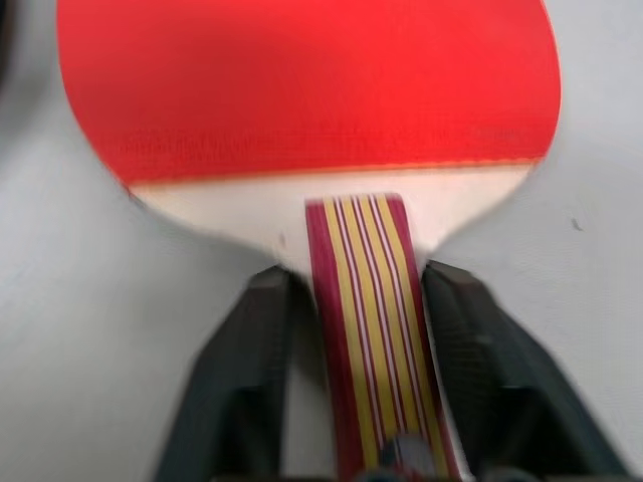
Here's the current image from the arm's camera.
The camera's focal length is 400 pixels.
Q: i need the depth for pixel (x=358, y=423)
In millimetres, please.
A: Depth: 76 millimetres.
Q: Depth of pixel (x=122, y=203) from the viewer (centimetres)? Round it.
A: Around 10 centimetres.
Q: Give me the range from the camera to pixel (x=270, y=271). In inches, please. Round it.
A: Somewhere near 4 inches.
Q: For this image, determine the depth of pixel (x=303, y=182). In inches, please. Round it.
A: Maybe 4 inches.
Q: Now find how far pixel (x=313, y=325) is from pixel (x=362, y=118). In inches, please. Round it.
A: My estimate is 2 inches.
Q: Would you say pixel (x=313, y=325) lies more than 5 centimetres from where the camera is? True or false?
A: True.
